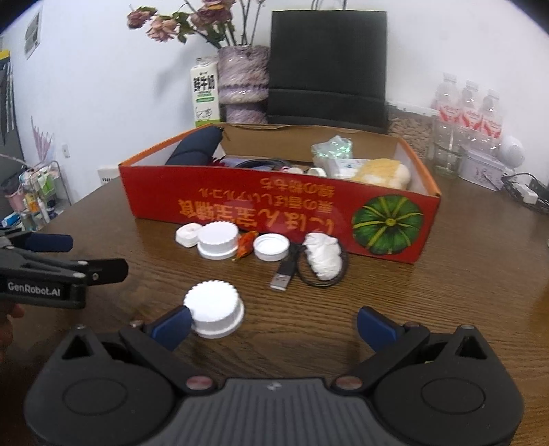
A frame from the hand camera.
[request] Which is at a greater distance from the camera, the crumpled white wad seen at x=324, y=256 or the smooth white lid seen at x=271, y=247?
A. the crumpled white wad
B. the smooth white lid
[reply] B
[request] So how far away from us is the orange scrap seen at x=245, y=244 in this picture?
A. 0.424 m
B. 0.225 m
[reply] B
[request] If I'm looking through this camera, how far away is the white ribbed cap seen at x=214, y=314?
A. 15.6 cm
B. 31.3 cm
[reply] A
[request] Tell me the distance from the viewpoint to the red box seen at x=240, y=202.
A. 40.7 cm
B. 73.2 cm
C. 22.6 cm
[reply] C
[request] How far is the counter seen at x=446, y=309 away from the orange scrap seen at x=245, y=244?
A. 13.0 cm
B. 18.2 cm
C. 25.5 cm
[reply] B
